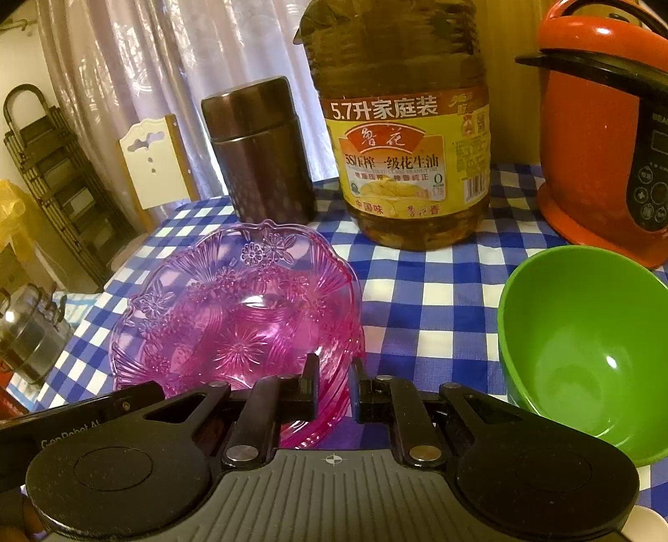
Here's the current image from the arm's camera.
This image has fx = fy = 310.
Judging by depth only, is the oil jug at (404,158) nearer to the viewer than the brown canister at (260,154)?
Yes.

Judging by depth only, is pixel (429,332) nearer to the viewer than pixel (413,277)?
Yes.

Judging by depth only, is pixel (429,284) nearer to the viewer than the green bowl at (584,345)?
No.

Judging by depth only, is pixel (300,343) nearer to the viewer than pixel (237,304)?
Yes.

I'd like the distance from the camera to pixel (573,135). Give it in inches. Round it. Digits only.
8

Kindly provide the distance between the oil jug at (404,158) and the brown canister at (260,154). Give it in inches. Round it. Digits only.
7

